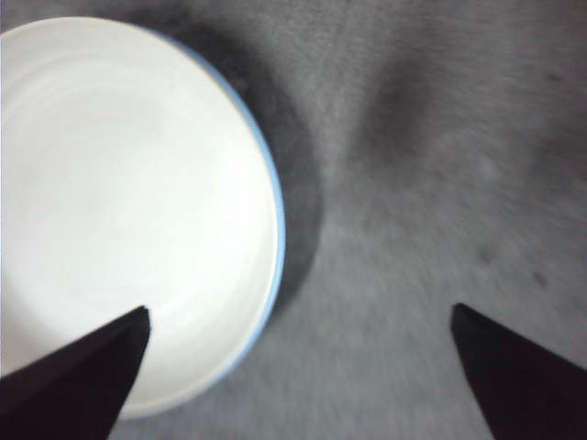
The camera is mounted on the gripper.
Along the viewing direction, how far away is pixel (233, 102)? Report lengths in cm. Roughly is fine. 18 centimeters
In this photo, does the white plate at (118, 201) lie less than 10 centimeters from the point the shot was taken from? No
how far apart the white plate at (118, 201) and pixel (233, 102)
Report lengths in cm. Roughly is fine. 9 centimeters
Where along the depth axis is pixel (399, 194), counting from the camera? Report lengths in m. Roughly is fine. 0.19 meters
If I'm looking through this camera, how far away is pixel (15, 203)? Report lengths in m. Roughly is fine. 0.25 meters
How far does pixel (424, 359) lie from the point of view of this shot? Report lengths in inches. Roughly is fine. 8 inches
